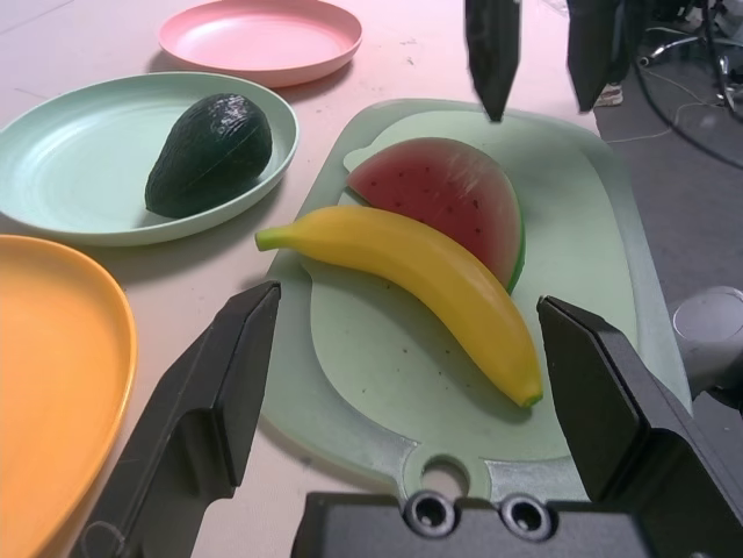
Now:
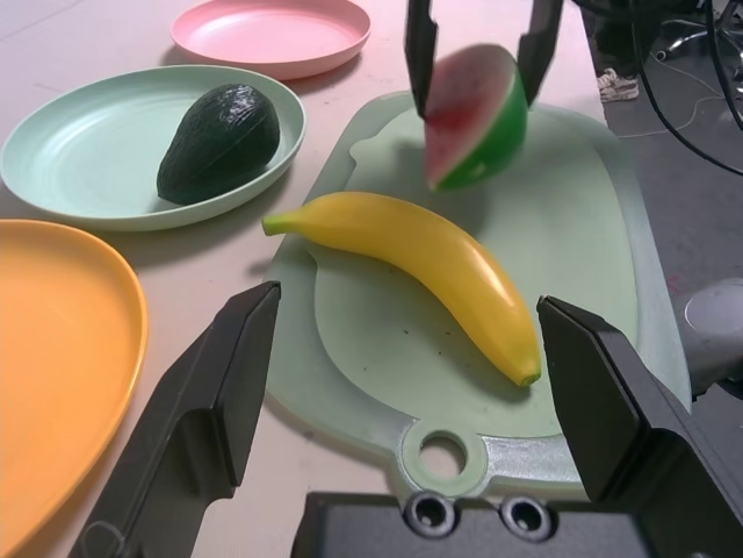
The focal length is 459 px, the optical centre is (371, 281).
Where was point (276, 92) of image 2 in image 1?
[268, 101]
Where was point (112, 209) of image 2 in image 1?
[97, 222]
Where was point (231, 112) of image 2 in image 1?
[222, 122]
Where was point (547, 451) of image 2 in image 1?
[551, 475]
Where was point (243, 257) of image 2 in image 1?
[235, 272]
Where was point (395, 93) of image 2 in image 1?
[388, 102]
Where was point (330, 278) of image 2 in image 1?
[325, 293]
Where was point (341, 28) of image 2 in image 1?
[333, 34]
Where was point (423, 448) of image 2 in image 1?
[424, 473]
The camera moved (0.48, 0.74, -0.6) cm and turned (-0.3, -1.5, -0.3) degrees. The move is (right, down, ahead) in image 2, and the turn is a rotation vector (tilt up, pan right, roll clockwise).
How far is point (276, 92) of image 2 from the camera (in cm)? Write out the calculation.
Same point in image 1: (268, 101)
Lens distortion: small
Without the rotation = (268, 101) rotated by (0.3, 1.5, 0.3) degrees = (281, 99)
Shift in y = 99 - 92 = 7 px, too small to triangulate
Estimated depth ≈ 37.1 cm
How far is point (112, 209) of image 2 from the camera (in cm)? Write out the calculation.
Same point in image 1: (97, 222)
Lens distortion: small
Without the rotation = (97, 222) rotated by (0.3, 1.5, 0.3) degrees = (113, 219)
Shift in y = 219 - 209 = 10 px
Pixels from centre = 219 - 281 = -62 px
Depth = (focal length × move down - pixels from centre × move ahead) / shift = (459 × 0.74 - (-62) × (-0.6)) / 10 = (339.66 - 37.2) / 10 = 302.46 / 10 = 30.2 cm
